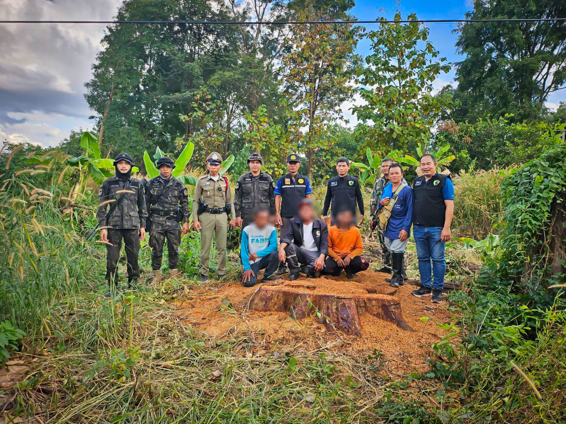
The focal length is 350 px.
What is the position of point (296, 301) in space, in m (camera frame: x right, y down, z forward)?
(0.14, 0.92, 3.65)

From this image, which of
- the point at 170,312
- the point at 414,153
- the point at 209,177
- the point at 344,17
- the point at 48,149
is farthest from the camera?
the point at 344,17

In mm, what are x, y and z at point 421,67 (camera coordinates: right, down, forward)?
(3458, -3606, 8844)

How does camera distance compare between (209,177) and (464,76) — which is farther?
(464,76)

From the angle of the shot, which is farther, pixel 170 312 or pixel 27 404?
pixel 170 312

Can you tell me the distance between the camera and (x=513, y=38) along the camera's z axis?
69.4 ft

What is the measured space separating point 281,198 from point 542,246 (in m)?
3.63

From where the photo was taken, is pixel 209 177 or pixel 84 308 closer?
pixel 84 308

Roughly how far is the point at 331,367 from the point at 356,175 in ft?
32.7

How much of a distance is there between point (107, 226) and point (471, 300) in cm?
401

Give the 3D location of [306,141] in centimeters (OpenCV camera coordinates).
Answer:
(75, -223, 1123)

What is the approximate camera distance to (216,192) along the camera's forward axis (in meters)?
5.57

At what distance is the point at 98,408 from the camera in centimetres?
243

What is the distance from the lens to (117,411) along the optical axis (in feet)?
7.82

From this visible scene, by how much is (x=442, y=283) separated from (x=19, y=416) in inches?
169

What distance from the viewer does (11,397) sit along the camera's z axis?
2453 millimetres

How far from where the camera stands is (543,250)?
134 inches

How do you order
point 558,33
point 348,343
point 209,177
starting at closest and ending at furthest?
point 348,343 < point 209,177 < point 558,33

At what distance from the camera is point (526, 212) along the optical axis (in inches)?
134

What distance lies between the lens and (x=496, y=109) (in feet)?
69.0

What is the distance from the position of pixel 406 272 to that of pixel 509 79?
2126 cm

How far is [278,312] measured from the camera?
3.72 meters

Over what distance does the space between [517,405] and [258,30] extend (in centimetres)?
2285
